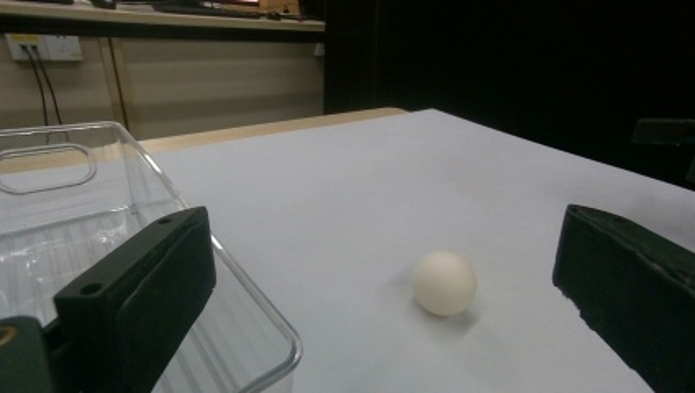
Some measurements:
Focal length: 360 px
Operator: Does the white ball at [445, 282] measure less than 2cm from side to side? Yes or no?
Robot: No.
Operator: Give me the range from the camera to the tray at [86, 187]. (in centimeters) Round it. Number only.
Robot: 28
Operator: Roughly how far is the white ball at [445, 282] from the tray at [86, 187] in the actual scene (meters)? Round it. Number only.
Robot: 0.28
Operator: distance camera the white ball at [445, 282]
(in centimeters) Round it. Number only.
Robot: 21
